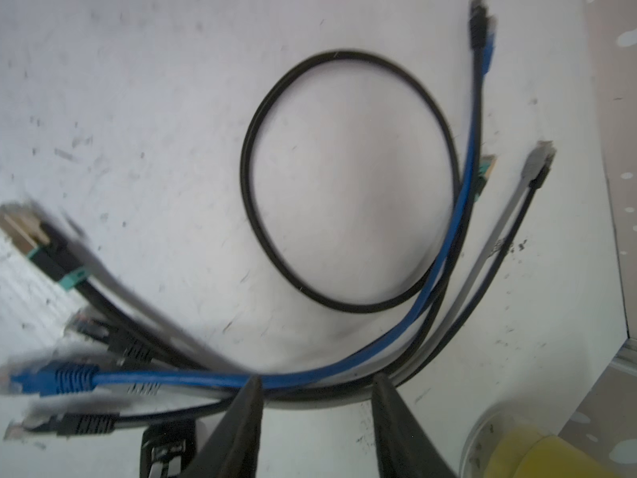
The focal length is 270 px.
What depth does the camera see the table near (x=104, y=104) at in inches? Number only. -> 5.4
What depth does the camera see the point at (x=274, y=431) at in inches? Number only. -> 7.7
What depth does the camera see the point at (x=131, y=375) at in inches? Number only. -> 5.4
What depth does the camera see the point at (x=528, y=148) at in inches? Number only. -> 11.1
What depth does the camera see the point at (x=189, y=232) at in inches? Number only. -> 6.3
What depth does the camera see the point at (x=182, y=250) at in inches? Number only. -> 6.3
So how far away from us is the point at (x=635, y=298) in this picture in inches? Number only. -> 17.1
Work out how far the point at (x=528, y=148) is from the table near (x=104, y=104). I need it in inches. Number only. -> 14.3
